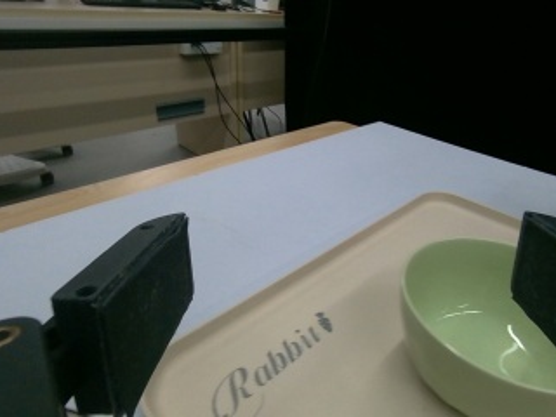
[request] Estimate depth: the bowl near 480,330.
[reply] 259 mm.
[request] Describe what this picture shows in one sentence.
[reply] A green bowl sits on a beige tray with lettering on it, on a pale tabletop between two black gripper fingers.
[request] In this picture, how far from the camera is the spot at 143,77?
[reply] 1416 mm.
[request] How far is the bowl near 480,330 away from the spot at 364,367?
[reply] 94 mm.
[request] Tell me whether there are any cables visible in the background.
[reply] Yes, dark cables are hanging down in the background.
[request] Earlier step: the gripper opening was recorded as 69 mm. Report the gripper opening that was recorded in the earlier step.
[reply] The gripper opening was recorded as 69 mm.
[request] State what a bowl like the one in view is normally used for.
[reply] A bowl is normally used for holding or serving food.
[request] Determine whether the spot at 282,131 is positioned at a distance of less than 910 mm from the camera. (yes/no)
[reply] No.
